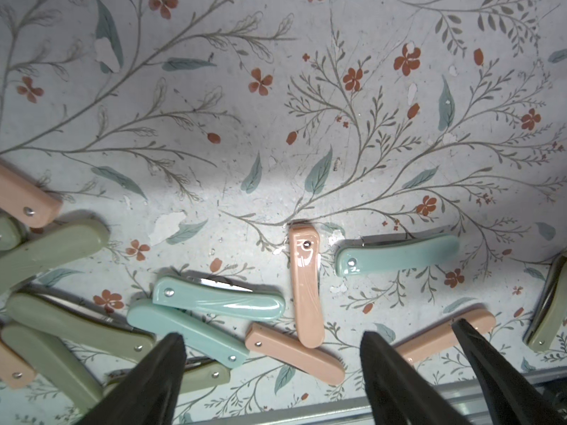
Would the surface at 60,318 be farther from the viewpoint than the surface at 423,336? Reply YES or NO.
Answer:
NO
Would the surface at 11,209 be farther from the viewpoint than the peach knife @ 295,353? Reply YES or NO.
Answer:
NO
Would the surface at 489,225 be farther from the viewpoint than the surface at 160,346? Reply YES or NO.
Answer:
YES
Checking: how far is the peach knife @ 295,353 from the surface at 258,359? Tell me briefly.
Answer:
Going straight from the peach knife @ 295,353 to the surface at 258,359 covers 1.3 in.
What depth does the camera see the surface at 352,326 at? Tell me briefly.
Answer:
The surface at 352,326 is at a depth of 8.3 in.
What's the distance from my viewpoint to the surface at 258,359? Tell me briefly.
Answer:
Relative to the camera, the surface at 258,359 sits at a depth of 8.2 in.
